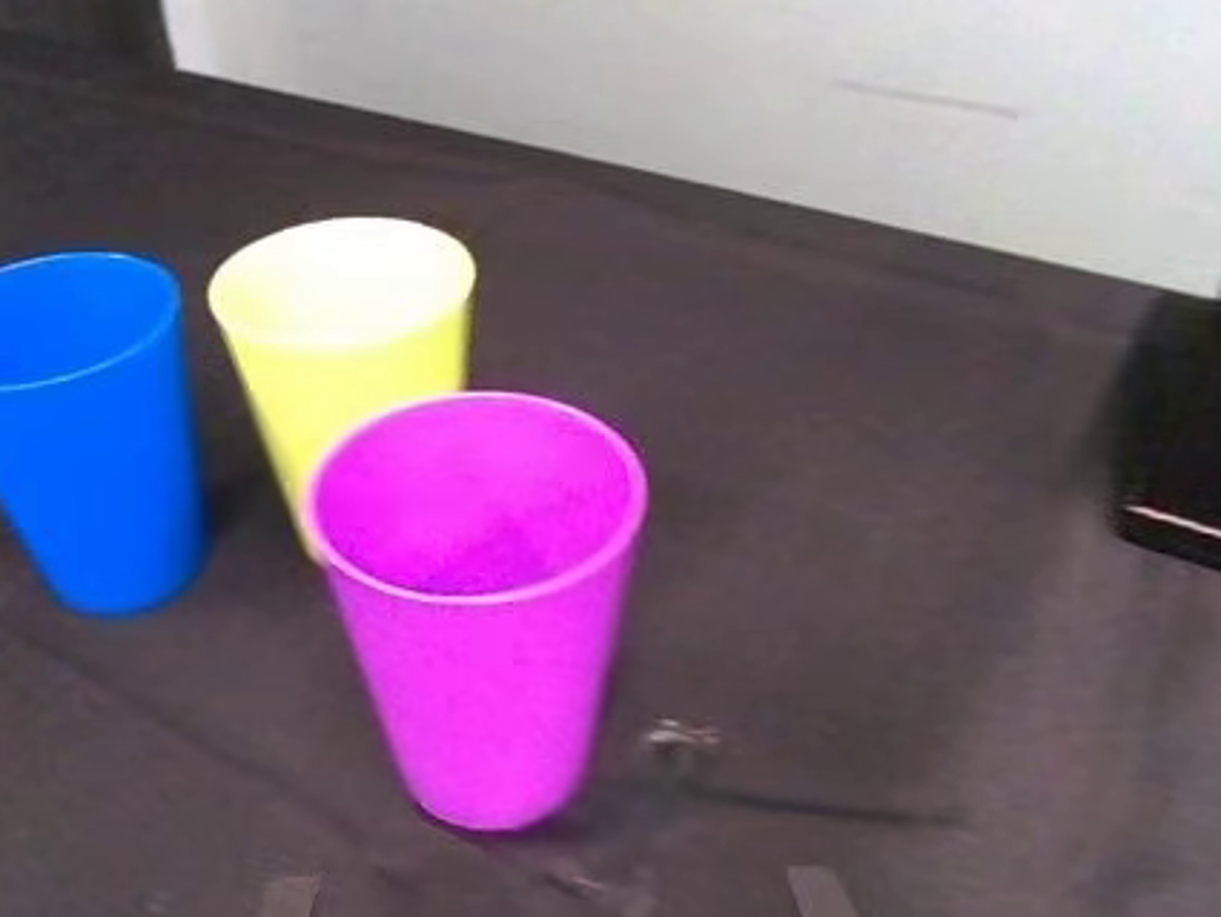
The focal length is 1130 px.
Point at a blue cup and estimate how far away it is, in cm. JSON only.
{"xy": [30, 396], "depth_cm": 24.8}
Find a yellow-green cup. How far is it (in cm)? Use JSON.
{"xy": [342, 313], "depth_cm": 31.1}
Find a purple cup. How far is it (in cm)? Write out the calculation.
Location: (477, 520)
Edges: (411, 792), (502, 392)
Apparent size = √((502 - 411)² + (792 - 392)²) = 410 px
Actual size ≈ 8.9 cm
Distance from the camera = focal length · actual size / apparent size = 1130 · 8.9 / 410 = 24.5 cm
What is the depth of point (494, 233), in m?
0.465
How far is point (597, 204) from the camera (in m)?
0.479
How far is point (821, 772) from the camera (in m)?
0.260
